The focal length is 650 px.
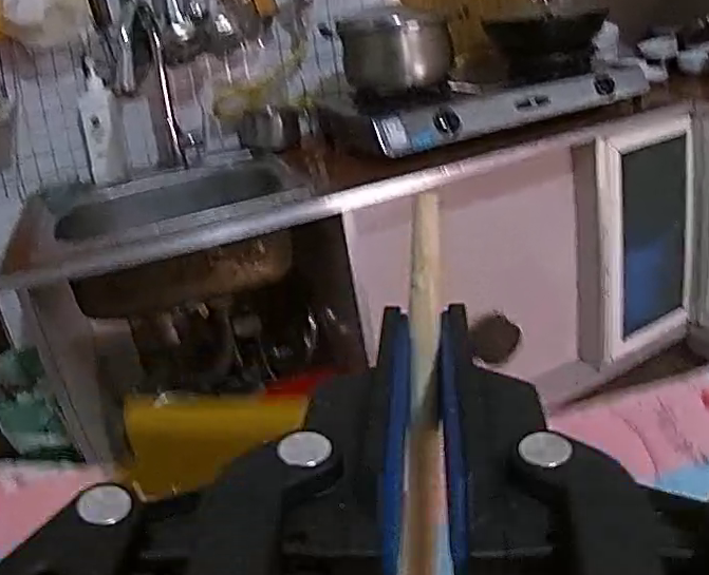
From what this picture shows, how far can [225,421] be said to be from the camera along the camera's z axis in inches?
11.13

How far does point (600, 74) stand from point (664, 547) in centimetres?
145.6

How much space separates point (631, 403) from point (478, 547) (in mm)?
435

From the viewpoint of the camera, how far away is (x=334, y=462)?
0.271 feet

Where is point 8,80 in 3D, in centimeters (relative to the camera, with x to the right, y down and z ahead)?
(-82.5, -43.9, 132.0)

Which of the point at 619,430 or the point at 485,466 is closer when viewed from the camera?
the point at 485,466

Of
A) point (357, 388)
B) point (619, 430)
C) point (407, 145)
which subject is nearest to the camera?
point (357, 388)

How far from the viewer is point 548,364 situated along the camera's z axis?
5.004 ft

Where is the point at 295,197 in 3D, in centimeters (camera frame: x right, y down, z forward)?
(-10.1, -15.2, 110.4)

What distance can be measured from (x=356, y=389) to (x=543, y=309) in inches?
56.07

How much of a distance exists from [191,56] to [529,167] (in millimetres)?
789

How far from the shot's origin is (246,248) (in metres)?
1.16

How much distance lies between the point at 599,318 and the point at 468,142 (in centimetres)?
56.0

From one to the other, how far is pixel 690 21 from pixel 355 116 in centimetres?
134.9

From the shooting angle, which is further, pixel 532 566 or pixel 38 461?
pixel 38 461

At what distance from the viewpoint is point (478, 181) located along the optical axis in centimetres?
125.4

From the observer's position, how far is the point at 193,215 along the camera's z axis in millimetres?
1097

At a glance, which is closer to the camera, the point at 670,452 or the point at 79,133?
the point at 670,452

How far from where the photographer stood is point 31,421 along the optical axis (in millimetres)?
1218

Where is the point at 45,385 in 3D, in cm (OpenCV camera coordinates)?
(-70.2, 25.1, 136.6)

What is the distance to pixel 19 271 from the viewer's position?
0.95m

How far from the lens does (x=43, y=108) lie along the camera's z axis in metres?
1.38

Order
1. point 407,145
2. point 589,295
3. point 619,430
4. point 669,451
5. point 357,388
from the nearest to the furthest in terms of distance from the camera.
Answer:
point 357,388, point 669,451, point 619,430, point 407,145, point 589,295
